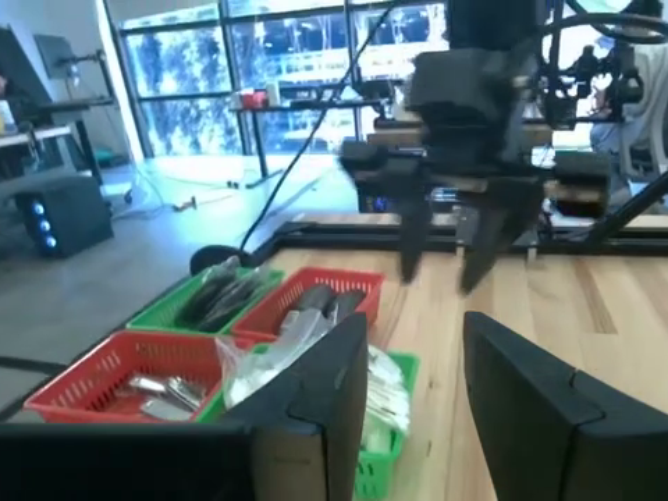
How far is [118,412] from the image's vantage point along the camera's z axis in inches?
17.34

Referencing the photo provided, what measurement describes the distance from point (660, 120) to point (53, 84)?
471.3cm

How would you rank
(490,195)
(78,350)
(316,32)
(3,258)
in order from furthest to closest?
(316,32) > (3,258) > (78,350) > (490,195)

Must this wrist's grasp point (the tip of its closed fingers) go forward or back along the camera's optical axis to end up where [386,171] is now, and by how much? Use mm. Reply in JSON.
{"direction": "forward", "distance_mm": 192}

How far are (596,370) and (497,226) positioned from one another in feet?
0.805

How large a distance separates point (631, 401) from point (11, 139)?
4089mm

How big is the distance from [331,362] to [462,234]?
0.666 meters

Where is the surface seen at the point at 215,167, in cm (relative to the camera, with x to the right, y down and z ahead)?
(-127.8, -90.2, 507.0)

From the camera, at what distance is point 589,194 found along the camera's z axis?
0.243m

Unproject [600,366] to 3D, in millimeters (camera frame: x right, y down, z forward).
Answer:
(260, 114, 412)

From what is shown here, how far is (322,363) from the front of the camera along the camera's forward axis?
7.6 cm

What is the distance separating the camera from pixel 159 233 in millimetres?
3803

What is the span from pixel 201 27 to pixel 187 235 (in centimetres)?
227.8

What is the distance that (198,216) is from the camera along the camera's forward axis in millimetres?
4067

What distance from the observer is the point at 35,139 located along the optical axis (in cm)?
359.7

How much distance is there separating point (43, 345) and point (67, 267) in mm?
1110

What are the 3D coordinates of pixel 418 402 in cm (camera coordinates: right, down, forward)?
(7.7, 13.9, 40.4)

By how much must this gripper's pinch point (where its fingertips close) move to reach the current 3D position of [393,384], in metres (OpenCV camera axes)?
(0.022, 0.077, 0.214)

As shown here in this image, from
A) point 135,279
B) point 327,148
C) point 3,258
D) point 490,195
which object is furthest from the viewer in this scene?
point 327,148

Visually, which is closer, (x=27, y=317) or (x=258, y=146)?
(x=27, y=317)

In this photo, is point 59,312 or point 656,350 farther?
point 59,312

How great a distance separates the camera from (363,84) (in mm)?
4035

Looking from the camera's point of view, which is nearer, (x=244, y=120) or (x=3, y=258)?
(x=3, y=258)

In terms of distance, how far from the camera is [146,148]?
522.0 cm

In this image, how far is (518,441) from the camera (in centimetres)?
7.1

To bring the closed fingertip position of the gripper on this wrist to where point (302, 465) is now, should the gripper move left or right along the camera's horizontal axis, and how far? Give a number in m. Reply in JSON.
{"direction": "left", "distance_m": 0.025}

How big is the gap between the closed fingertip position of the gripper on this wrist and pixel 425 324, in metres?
0.428
